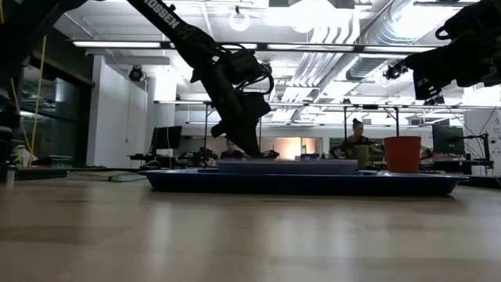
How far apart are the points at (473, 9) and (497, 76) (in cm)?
9.8
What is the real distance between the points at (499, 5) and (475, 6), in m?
0.026
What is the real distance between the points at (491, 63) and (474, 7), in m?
0.089
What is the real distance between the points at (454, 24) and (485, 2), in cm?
4.2
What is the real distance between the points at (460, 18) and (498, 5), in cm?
4.3
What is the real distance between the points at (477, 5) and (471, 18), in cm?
1.7
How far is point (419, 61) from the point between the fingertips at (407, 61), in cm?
1.5
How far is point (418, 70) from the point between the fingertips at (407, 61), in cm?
2.2
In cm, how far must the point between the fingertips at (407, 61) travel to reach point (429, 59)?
2.6
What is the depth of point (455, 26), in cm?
38.6
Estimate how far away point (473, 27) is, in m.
0.361
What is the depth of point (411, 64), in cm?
35.7
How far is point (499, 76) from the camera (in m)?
0.353
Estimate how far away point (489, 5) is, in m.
0.339
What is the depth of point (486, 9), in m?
0.345
